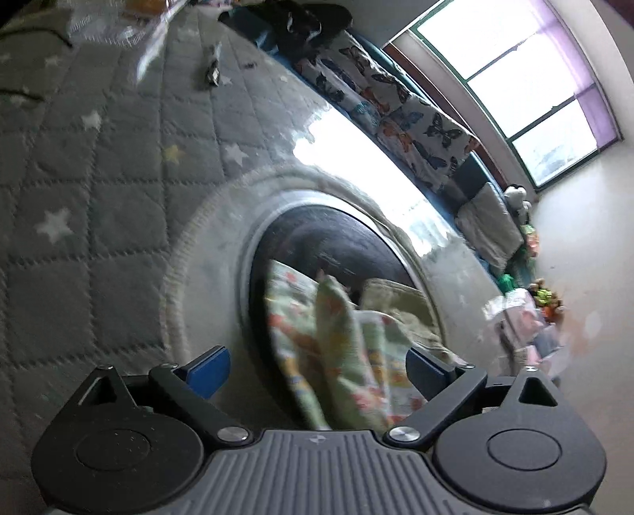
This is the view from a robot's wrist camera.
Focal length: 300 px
Point (122, 260) sits 139 millimetres from the camera.
Point (457, 212) sits 1866 millimetres from the camera.
Point (189, 161) sits 199 millimetres from the camera.
Point (522, 365) sits 470 millimetres from the camera.
